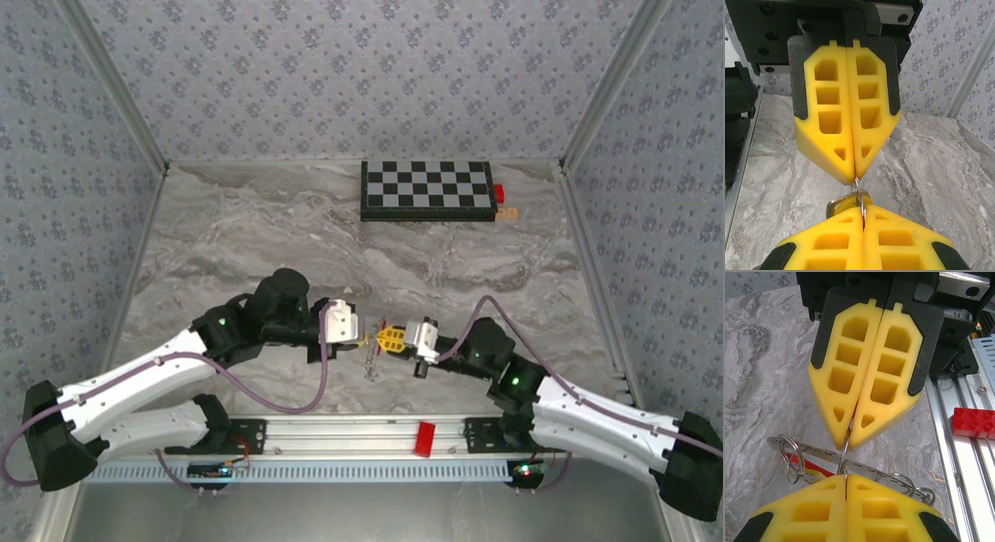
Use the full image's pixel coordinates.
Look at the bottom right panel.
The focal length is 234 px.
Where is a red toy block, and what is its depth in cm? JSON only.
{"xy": [981, 423], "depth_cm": 28.9}
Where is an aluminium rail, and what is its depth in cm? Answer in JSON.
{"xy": [972, 461], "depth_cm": 28.7}
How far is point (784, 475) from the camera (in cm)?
32.6
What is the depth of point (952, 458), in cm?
29.4
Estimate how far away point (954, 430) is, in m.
0.299
